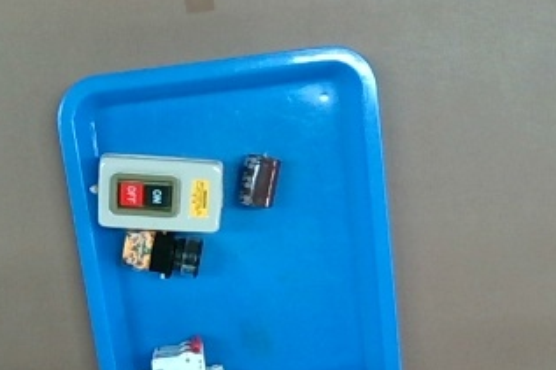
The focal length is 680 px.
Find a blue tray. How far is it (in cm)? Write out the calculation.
Location: (288, 304)
Edges: (83, 270), (388, 231)
Size in the image = √((388 - 83)² + (270 - 231)²) = 307 px
Physical size ≈ 26.1 cm
Depth = focal length · physical size / size in the image = 680 · 26.1 / 307 = 57.8 cm
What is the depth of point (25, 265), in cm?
59.9
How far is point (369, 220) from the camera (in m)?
0.585
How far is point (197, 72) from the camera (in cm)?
55.3
